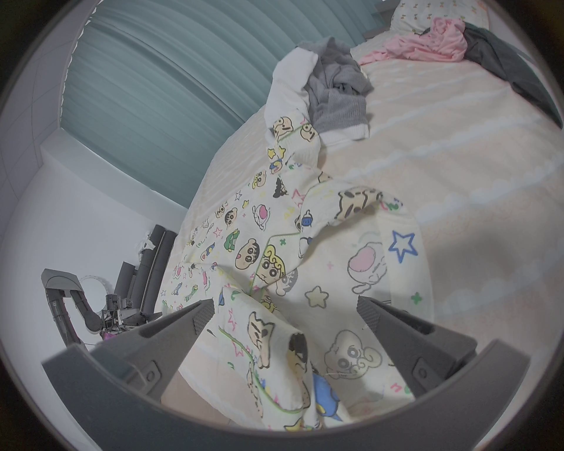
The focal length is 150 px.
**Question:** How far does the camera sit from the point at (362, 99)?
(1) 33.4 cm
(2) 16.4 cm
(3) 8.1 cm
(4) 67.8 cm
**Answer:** (2) 16.4 cm

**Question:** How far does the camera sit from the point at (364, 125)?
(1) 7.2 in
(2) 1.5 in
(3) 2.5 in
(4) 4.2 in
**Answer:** (1) 7.2 in

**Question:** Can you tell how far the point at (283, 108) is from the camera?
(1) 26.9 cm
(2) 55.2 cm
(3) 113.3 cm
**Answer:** (1) 26.9 cm

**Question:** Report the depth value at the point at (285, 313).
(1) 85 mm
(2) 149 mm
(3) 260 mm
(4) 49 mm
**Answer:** (2) 149 mm

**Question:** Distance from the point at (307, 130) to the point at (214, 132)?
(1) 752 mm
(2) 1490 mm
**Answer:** (2) 1490 mm

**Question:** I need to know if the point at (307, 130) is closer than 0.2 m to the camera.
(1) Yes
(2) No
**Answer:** (2) No

